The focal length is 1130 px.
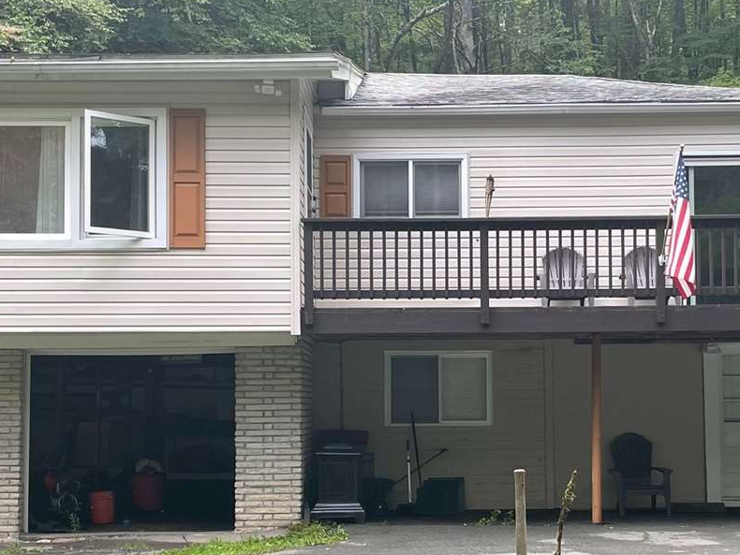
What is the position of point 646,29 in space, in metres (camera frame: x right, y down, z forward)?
(8.03, -7.12, 32.82)

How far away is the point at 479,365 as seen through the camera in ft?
49.6

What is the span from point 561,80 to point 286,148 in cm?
553

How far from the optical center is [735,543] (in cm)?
1070

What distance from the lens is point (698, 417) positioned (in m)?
14.7

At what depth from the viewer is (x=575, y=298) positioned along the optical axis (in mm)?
12878

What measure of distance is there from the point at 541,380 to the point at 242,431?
13.8ft

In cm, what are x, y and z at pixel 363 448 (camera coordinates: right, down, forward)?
(-6, 214, 1393)

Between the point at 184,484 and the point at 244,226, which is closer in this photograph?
the point at 244,226

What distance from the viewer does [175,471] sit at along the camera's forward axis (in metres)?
17.4

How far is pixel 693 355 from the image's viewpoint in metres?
14.8

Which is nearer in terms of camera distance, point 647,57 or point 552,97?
point 552,97

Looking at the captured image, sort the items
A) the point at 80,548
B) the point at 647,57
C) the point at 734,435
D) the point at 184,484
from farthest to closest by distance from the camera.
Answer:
the point at 647,57 > the point at 184,484 > the point at 734,435 > the point at 80,548

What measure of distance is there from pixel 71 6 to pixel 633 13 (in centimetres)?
1728

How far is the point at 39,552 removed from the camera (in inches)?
458

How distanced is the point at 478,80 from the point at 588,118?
3059mm

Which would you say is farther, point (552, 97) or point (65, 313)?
point (552, 97)

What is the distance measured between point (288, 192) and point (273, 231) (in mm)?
478

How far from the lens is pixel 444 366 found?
15.2 meters

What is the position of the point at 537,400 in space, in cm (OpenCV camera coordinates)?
(225, 165, 1493)

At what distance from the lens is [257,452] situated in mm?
13019

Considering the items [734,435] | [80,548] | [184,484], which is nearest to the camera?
[80,548]

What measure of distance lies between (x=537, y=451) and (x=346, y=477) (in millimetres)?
2990
